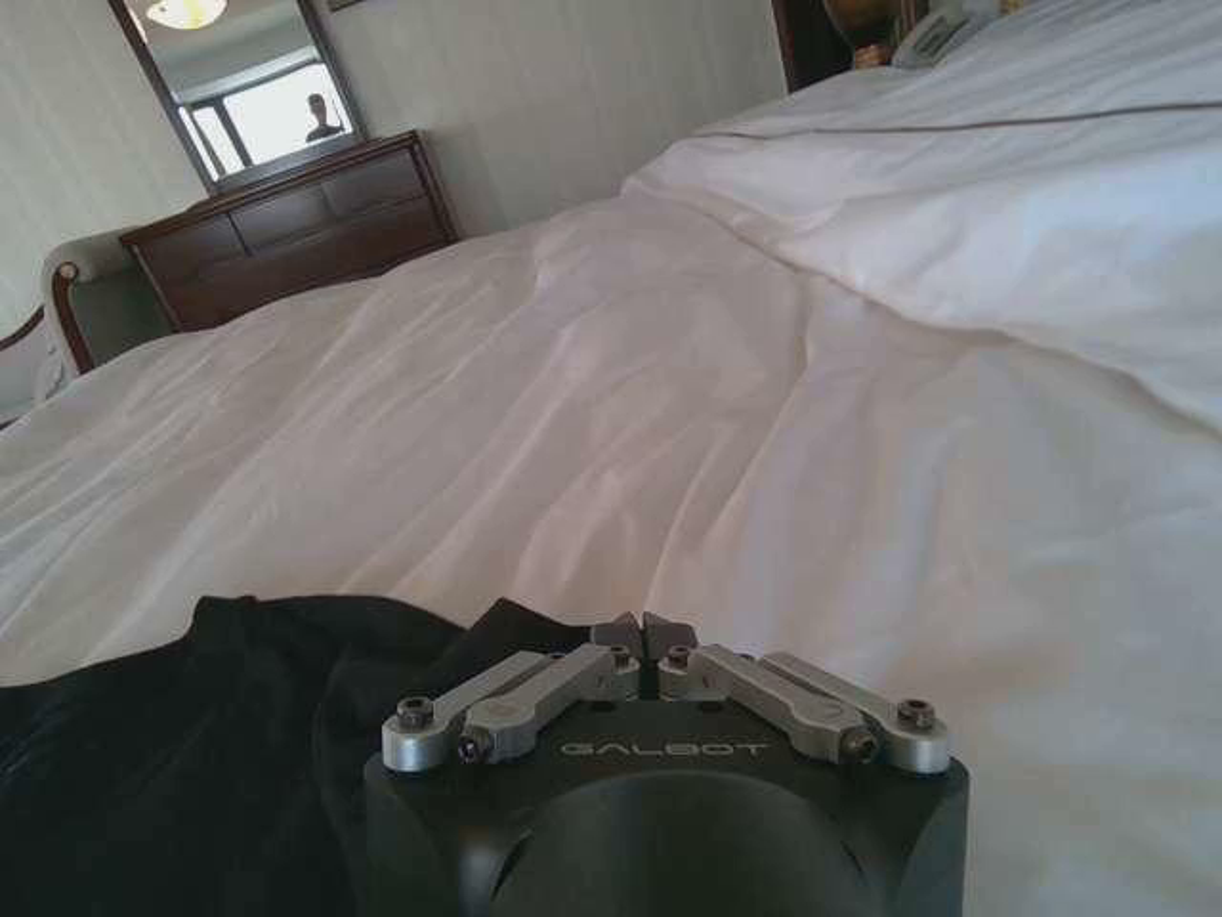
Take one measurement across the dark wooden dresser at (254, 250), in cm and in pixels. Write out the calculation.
Real size ≈ 112.4 cm
Opposite edges: (153, 287), (437, 184)
Apparent size = √((437 - 153)² + (287 - 184)²) = 302 px
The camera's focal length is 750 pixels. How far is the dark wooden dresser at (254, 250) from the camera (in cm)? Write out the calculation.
Depth = focal length × real size / apparent size = 750 × 112.4 / 302 = 279.1 cm
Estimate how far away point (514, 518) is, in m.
0.408
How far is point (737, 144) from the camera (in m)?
0.953
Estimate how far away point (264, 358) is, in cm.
94.1
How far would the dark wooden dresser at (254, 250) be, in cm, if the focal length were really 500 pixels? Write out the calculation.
Depth = focal length × real size / apparent size = 500 × 112.4 / 302 = 186.1 cm
